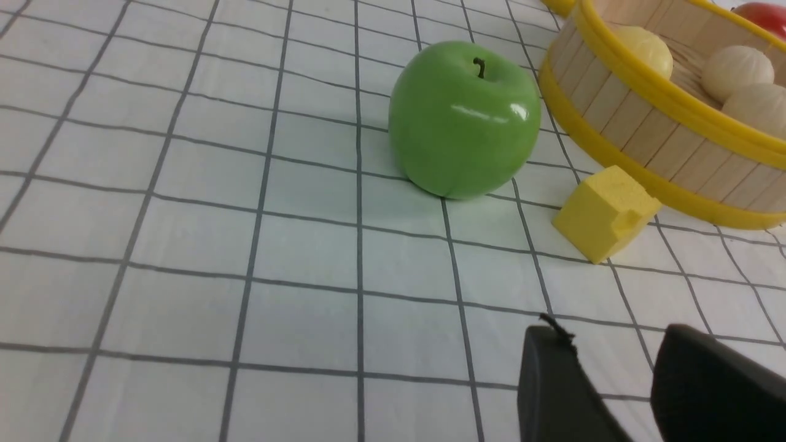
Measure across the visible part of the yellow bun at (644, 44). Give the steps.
True size ≈ 4.3 cm
Edge pixels: (624, 26), (672, 68)
Apparent size = √((672 - 624)² + (68 - 26)²) = 64 px
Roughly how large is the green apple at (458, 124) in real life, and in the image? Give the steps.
True size ≈ 7.8 cm
Edge pixels: (426, 190), (495, 53)
Apparent size = √((495 - 426)² + (190 - 53)²) = 153 px
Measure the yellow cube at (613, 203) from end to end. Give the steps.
True size ≈ 4.8 cm
Edge pixels: (576, 246), (634, 180)
Apparent size = √((634 - 576)² + (246 - 180)²) = 88 px
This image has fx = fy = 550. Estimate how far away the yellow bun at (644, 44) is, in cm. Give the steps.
Distance from the camera = focal length · true size / apparent size = 550 · 4.3 / 64 = 37.0 cm
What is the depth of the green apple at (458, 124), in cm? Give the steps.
Distance from the camera = focal length · true size / apparent size = 550 · 7.8 / 153 = 28.0 cm
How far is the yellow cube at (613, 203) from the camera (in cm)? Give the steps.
Distance from the camera = focal length · true size / apparent size = 550 · 4.8 / 88 = 30.0 cm
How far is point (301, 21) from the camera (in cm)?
39.0
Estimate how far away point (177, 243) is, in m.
0.236
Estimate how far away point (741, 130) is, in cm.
32.0
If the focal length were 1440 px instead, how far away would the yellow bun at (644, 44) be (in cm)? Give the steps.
Distance from the camera = focal length · true size / apparent size = 1440 · 4.3 / 64 = 96.8 cm
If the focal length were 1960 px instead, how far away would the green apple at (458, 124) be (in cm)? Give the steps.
Distance from the camera = focal length · true size / apparent size = 1960 · 7.8 / 153 = 99.9 cm
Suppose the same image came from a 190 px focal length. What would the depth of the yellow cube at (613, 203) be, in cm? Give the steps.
Distance from the camera = focal length · true size / apparent size = 190 · 4.8 / 88 = 10.4 cm
